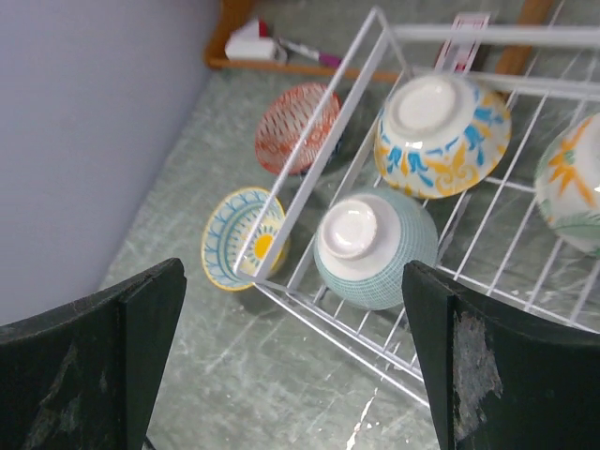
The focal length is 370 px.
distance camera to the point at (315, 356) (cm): 39
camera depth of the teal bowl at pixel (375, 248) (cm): 28
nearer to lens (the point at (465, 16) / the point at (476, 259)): point at (476, 259)
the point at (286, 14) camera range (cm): 60
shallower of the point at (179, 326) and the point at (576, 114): point at (576, 114)
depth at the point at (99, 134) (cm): 59
